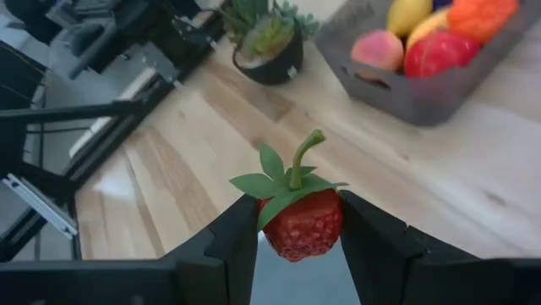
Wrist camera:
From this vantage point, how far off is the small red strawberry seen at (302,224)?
Roughly 8.7 centimeters.
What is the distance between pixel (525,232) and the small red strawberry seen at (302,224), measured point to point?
Roughly 20.6 centimeters.
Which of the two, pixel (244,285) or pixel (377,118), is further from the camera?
Pixel (377,118).
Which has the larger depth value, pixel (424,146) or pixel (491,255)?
Pixel (424,146).
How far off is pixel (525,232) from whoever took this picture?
Roughly 19.5 centimeters.
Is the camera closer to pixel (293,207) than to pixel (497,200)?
Yes.
